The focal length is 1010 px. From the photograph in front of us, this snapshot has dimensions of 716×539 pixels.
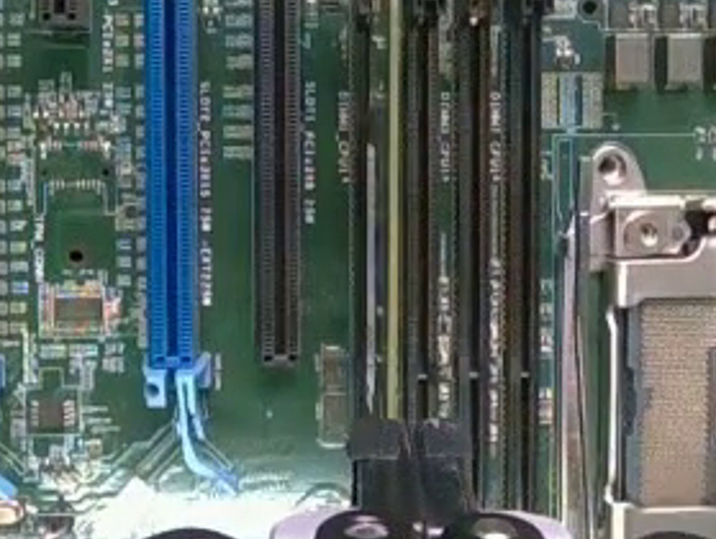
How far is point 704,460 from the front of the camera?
8.36 inches

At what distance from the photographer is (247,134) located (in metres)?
0.20

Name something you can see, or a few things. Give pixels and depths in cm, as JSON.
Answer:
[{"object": "motherboard", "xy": [80, 260], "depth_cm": 19.9}]

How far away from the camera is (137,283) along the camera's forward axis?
7.89 inches

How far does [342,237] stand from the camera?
20.2 centimetres

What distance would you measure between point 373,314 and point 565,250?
0.133 feet

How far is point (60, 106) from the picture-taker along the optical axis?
19.4 centimetres

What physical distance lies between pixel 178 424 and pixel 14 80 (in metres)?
0.07

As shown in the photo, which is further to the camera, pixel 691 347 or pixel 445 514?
pixel 691 347

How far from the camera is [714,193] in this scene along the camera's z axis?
206mm

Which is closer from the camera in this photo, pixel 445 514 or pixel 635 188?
pixel 445 514

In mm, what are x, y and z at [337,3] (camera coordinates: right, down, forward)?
(-4, -52, 195)

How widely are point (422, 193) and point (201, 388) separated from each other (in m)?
0.06

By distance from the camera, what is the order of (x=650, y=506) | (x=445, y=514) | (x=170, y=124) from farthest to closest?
1. (x=650, y=506)
2. (x=170, y=124)
3. (x=445, y=514)

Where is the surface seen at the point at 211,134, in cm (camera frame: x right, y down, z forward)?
(-2.9, -2.7, 19.7)

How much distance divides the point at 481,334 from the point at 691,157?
56 mm

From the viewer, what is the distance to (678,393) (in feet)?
0.69

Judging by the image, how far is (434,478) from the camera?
5.46 inches
